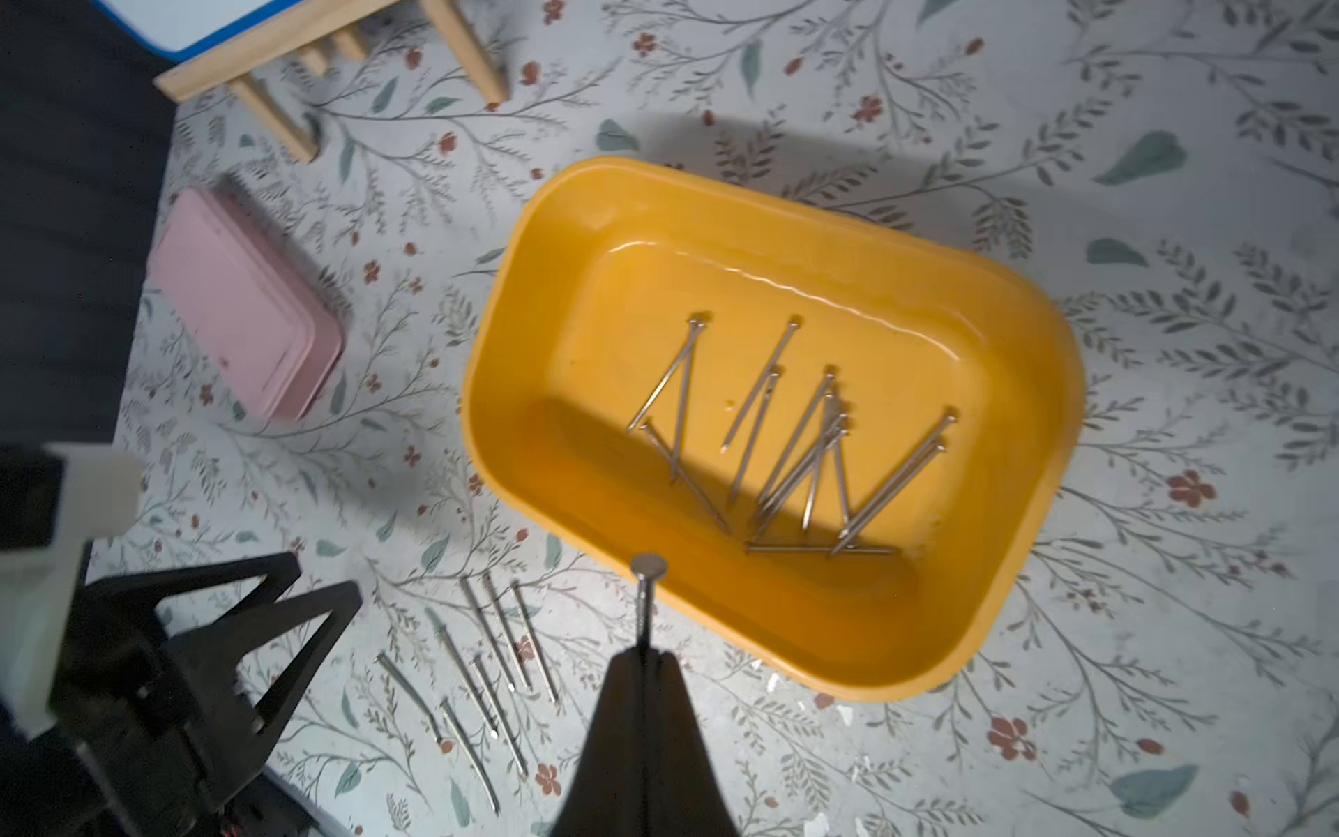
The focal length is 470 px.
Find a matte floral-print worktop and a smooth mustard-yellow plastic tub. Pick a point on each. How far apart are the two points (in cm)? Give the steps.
Matte floral-print worktop: at (1160, 579), depth ≈ 20.2 cm
Smooth mustard-yellow plastic tub: at (1000, 406), depth ≈ 21.1 cm
Difference across the image ≈ 9.4 cm
Depth difference = 21.1 - 20.2 = 0.9 cm
Distance = √(difference across the image² + depth difference²) = √(9.4² + 0.9²) = 9.4 cm
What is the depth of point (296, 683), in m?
0.218
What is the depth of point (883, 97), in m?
0.246
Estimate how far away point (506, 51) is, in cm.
32.5
